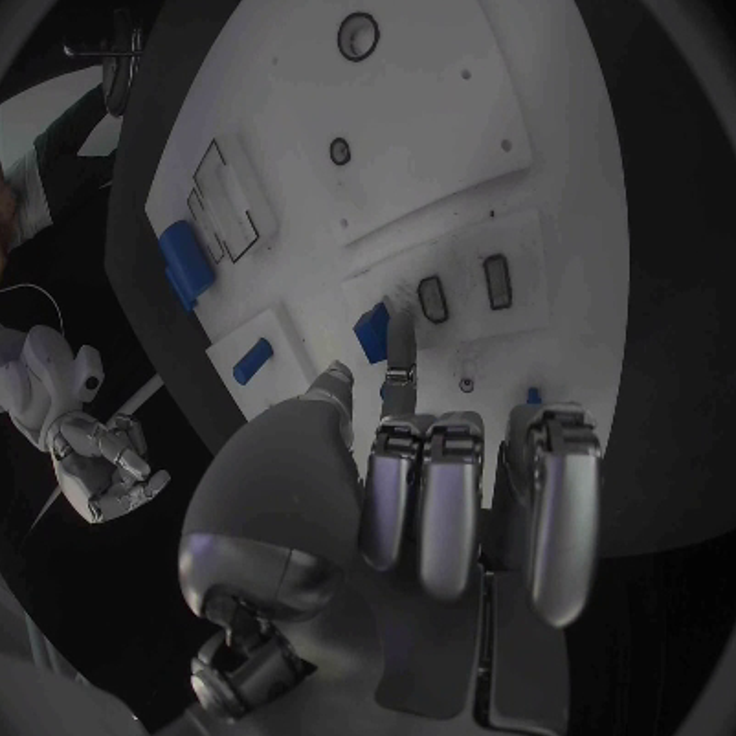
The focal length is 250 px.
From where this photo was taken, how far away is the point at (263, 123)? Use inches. 5.0
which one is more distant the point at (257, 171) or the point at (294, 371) point at (294, 371)
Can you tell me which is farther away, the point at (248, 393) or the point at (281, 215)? point at (248, 393)
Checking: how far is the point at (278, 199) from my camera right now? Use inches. 6.0
